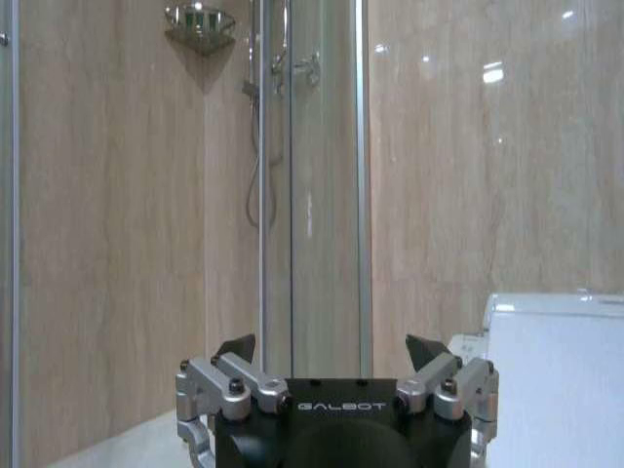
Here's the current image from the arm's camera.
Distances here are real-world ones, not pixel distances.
Q1. Between the spot at pixel (179, 322) and the spot at pixel (250, 126), what's the distance? A rough figure will do.
A1. About 73 cm.

Q2. Check whether the distance from the camera to the spot at pixel (45, 219) is below 60 cm. Write 1 for yes and 0 for no.
A2. 0

Q3. What depth would a depth sensor at the camera report for the spot at pixel (348, 258)? A rough figure will do.
A3. About 111 cm.

Q4. Estimate how far the spot at pixel (414, 308) lies from the spot at pixel (30, 52) in the physical scene. A rough figure will do.
A4. About 139 cm.

Q5. Guess how far the spot at pixel (30, 52) is from the lens. A rough figure will do.
A5. About 105 cm.

Q6. I'd like the distance from the camera to the spot at pixel (179, 322). A rough figure will do.
A6. About 145 cm.

Q7. How far are the spot at pixel (45, 219) and the spot at pixel (348, 258) from each other? A rough figure will do.
A7. About 103 cm.

